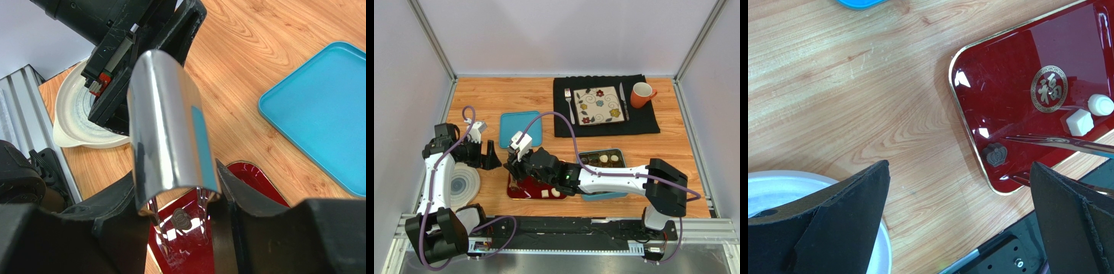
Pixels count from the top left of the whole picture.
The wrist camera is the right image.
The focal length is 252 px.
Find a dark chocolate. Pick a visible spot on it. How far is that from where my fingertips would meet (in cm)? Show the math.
Where the fingertips would meet: pixel (959, 169), depth ≈ 14.9 cm
Dark chocolate: pixel (994, 153), depth ≈ 26.8 cm
Ahead = object depth − fingertip depth = 26.8 − 14.9 = 11.9 cm
Right of the fingertips ≈ 3.7 cm
Down from the fingertips ≈ -0.2 cm
Straight-line distance = √(ahead² + right² + down²) = √(11.9² + 3.7² + (-0.2)²) = 12.5 cm
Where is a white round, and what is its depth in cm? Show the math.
Position in the image: (1100, 104)
Edge pixels: (1101, 94), (1101, 115)
Span in the image = 115 − 94 = 21 px
Real span ≈ 2.7 cm
Depth = focal length × real span / span in the image = 252 × 2.7 / 21 = 32.4 cm
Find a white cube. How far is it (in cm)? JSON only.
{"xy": [1079, 122], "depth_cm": 30.4}
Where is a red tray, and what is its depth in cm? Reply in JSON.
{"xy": [1012, 66], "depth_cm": 27.2}
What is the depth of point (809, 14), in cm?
19.7
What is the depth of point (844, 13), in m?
0.205
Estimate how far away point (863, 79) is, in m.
0.221
